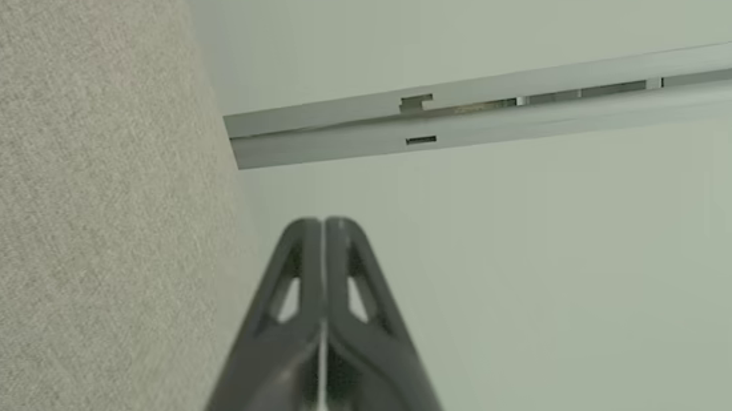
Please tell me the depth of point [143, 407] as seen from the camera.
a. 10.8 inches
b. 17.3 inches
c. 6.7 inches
a. 10.8 inches
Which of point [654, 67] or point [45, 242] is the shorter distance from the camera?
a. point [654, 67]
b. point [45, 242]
b. point [45, 242]
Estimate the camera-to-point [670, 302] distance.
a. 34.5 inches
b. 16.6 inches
a. 34.5 inches
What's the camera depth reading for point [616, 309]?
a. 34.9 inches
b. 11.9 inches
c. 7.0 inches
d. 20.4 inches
a. 34.9 inches
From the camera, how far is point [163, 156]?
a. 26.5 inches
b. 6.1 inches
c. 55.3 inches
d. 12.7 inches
d. 12.7 inches
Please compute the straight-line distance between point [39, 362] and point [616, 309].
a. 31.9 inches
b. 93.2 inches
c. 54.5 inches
a. 31.9 inches
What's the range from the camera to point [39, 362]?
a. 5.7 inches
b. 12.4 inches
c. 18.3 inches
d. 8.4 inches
d. 8.4 inches
